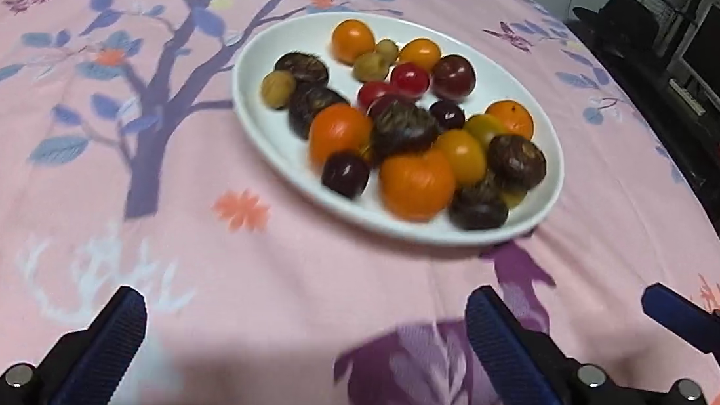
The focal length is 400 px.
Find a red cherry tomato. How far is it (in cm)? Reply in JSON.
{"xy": [410, 79], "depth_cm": 30.7}
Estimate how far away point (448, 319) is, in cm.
20.3
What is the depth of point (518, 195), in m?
0.236
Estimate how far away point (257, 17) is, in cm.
38.4
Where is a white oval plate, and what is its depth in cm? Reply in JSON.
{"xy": [308, 34], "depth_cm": 34.3}
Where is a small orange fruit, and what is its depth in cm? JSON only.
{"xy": [341, 126], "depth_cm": 22.8}
